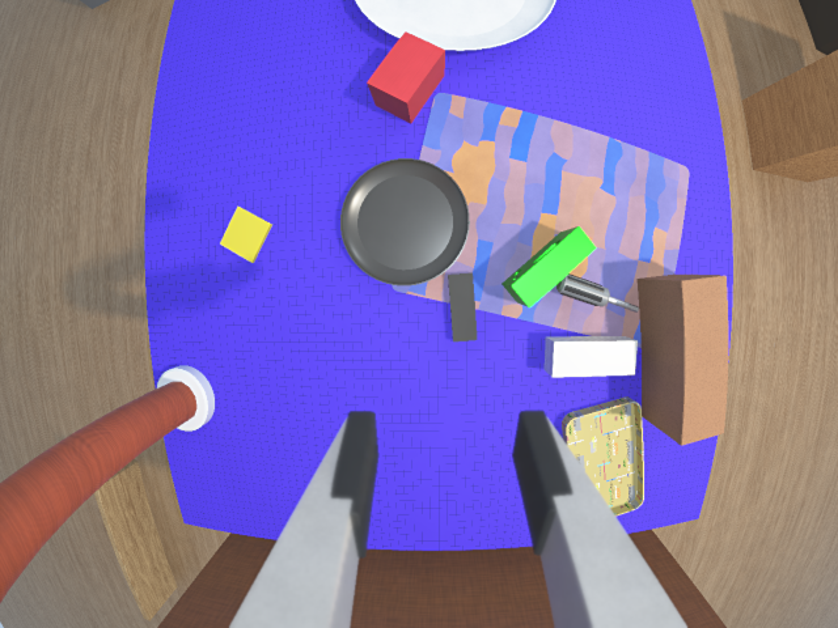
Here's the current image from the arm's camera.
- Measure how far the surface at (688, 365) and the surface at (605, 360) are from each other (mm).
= 98
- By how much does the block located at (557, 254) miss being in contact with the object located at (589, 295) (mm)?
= 7
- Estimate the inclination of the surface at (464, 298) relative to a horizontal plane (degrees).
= 0
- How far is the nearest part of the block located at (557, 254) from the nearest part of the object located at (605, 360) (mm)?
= 54
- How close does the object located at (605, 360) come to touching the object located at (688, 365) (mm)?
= 24
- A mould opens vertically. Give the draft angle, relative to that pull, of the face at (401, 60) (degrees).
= 90
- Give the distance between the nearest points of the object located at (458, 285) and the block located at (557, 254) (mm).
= 34
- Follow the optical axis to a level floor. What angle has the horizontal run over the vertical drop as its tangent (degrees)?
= 6
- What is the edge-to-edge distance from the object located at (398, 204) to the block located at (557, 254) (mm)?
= 59
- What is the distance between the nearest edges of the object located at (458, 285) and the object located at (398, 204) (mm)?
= 5
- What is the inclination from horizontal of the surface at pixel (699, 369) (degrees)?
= 0
